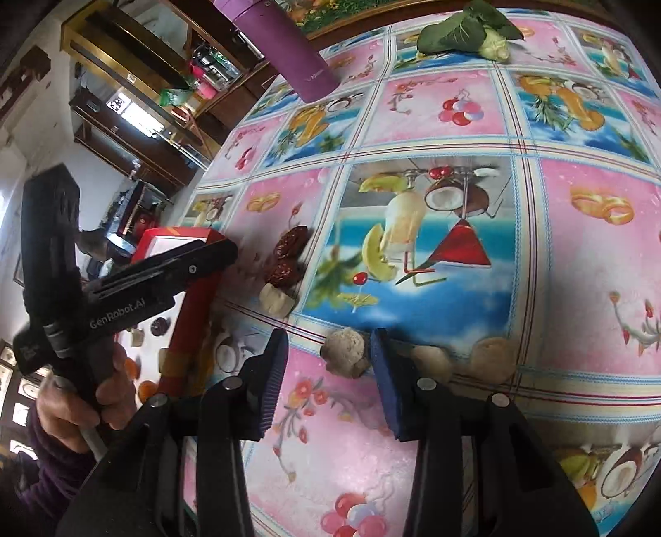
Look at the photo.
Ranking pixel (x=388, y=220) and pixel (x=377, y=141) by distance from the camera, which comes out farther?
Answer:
pixel (x=377, y=141)
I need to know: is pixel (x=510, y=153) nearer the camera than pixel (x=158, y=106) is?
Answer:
Yes.
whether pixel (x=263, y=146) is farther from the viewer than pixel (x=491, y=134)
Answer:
Yes.
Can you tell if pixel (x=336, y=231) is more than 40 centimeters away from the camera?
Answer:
No.
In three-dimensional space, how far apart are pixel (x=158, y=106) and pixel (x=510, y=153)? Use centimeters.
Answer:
235.9
